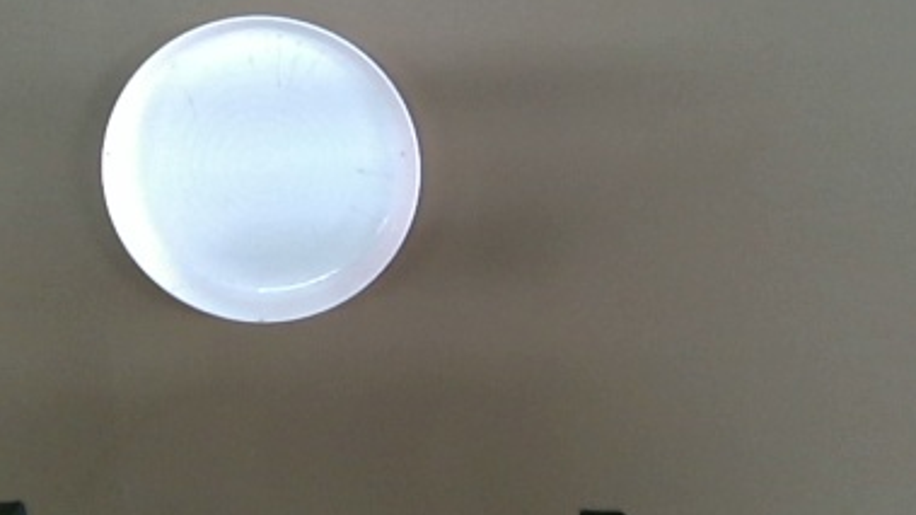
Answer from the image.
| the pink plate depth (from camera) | 565 millimeters |
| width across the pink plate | 188 millimeters |
